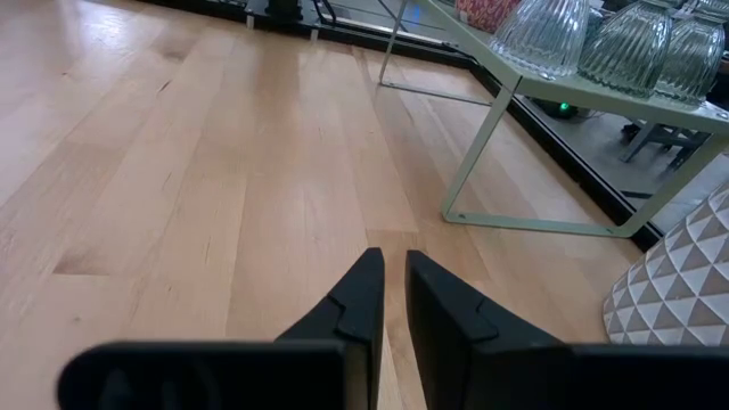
Distance of the spot at <273, 154> from the lens?

34.3 cm.

Could you tell me how far apart the spot at <50, 142> and the spot at <690, 22> really are?

49.0 cm.

Out of the spot at <419, 112> and the spot at <150, 133>, which is closer in?

The spot at <150, 133>.

How far back from the lens is the spot at <690, 22>?

27.1 cm.

between the spot at <418, 273> and the spot at <531, 245> which is further from camera

The spot at <531, 245>.

